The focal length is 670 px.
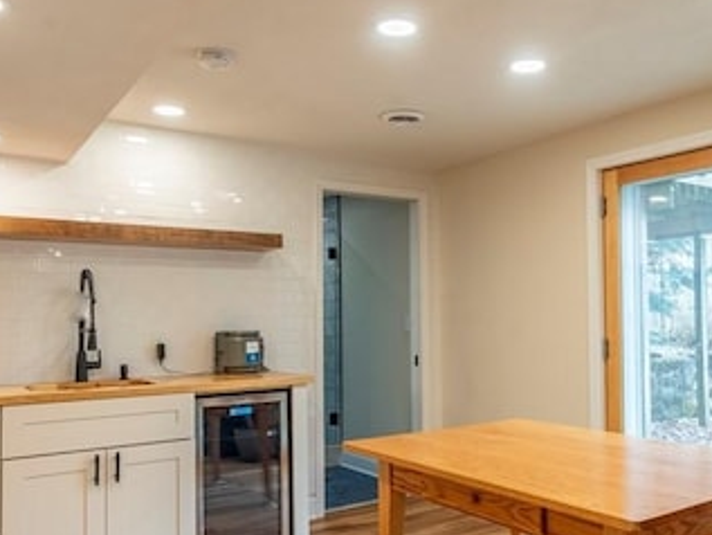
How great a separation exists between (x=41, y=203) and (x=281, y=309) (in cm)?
141

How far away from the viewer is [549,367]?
3963mm

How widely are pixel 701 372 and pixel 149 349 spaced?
2960 millimetres

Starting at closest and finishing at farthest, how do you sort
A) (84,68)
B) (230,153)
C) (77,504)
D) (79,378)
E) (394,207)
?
(84,68) < (77,504) < (79,378) < (230,153) < (394,207)

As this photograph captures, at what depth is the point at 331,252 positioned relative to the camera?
19.4 feet

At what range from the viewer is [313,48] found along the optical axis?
9.26ft

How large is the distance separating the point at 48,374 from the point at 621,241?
3.11 metres

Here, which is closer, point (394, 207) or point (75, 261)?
point (75, 261)

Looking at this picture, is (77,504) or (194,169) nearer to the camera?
(77,504)

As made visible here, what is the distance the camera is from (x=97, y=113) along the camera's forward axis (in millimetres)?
2989

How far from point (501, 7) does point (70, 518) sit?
107 inches

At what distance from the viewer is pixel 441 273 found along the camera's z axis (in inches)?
194

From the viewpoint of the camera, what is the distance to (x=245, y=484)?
11.2 feet

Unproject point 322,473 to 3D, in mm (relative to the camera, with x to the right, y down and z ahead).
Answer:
(-208, 1339, 4272)

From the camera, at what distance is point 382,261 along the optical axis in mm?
5482

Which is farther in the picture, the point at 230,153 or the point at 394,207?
the point at 394,207

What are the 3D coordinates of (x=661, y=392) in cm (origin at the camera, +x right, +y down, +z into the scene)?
(164, 67, 341)

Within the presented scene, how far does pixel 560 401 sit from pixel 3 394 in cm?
286

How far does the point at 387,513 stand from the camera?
2.32m

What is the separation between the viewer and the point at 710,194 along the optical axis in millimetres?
3205

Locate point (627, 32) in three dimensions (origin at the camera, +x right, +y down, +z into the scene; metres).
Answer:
(1.05, -0.89, 2.61)

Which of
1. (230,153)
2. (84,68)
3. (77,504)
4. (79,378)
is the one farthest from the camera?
(230,153)

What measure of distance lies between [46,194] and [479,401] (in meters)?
2.85
